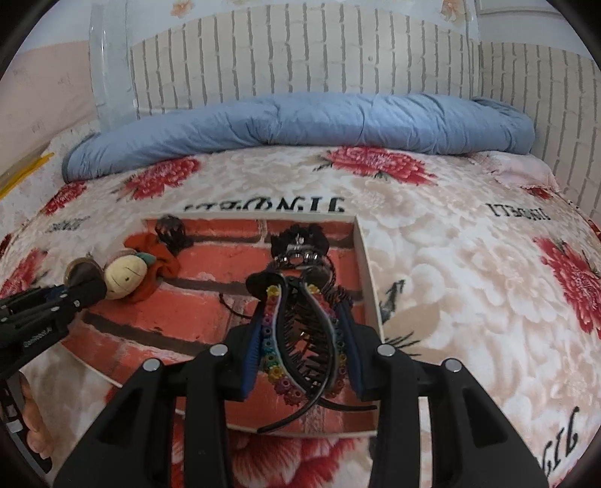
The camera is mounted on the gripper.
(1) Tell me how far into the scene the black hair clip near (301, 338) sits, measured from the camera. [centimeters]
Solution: 10.4 cm.
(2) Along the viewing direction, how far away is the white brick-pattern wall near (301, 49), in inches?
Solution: 29.0 in.
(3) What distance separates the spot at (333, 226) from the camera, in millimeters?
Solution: 287 mm.
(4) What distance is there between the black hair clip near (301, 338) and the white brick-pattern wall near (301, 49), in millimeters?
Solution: 1102 mm.
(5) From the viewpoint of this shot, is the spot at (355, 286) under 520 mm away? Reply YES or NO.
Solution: YES.
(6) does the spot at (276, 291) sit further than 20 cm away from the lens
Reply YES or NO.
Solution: NO.
